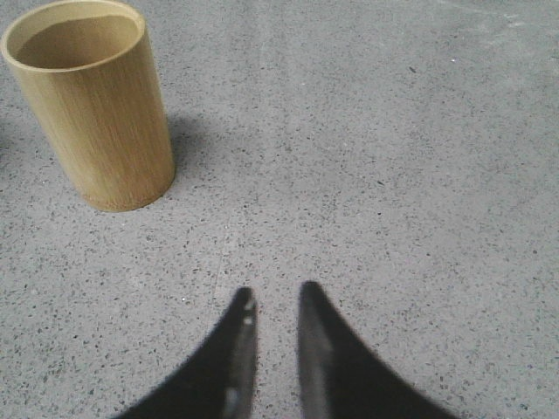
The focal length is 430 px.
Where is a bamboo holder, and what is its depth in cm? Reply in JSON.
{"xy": [79, 57], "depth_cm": 30.0}
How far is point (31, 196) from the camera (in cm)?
33.8
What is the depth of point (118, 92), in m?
0.255
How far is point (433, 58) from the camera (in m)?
0.486
